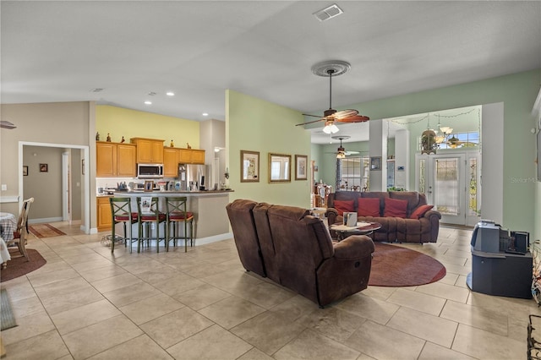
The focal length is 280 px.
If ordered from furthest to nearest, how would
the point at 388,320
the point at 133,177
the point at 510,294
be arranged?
the point at 133,177 > the point at 510,294 > the point at 388,320

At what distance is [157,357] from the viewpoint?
2082mm

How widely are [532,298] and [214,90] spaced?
590 centimetres

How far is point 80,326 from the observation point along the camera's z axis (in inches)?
98.7

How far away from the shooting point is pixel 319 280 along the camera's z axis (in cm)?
271

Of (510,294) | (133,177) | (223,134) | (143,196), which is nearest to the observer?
(510,294)

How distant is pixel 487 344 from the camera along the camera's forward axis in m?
2.22

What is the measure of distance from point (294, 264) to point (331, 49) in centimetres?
301

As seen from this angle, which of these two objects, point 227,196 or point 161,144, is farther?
point 161,144

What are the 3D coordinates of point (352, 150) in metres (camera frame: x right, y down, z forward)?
(3.96, -1.44, 13.40)

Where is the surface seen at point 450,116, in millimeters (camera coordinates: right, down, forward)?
(4940, -1755, 7664)

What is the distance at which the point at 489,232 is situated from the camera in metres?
3.17

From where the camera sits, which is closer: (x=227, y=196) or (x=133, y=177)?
(x=227, y=196)

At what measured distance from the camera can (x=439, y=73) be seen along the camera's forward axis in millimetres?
4961

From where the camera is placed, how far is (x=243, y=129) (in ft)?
20.9

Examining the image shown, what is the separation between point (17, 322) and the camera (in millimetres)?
2578

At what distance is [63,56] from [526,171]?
25.0 feet

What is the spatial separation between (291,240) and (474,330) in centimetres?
177

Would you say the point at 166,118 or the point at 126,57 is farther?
the point at 166,118

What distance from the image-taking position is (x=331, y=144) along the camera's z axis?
551 inches

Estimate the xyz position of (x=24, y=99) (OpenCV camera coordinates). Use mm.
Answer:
(-4881, -1605, 5539)

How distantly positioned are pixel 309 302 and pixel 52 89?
5.75 metres

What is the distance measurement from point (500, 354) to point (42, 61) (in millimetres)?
5875
